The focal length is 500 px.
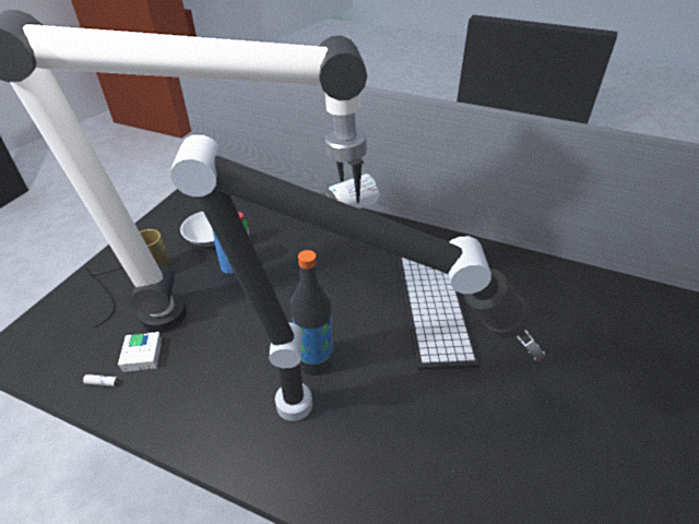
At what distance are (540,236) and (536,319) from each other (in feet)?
0.84

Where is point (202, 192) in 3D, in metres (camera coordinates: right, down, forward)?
(-0.180, -0.085, 0.609)

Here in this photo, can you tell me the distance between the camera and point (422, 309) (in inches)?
45.45

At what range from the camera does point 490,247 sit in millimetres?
1345

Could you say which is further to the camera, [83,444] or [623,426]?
[83,444]

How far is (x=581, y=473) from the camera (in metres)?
0.88

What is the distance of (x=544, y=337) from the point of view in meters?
1.11

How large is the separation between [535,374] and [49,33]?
41.46 inches

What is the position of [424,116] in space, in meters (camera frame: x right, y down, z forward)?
(0.184, -0.358, 1.221)

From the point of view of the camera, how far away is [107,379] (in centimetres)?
101.3

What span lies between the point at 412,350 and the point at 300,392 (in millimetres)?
279

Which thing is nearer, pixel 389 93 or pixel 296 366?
pixel 296 366

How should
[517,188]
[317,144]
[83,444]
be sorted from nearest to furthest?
[517,188] → [317,144] → [83,444]

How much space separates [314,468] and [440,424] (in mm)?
255

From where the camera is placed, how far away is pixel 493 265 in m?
1.29

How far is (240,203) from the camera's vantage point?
150.0cm

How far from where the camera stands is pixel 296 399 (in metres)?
0.94
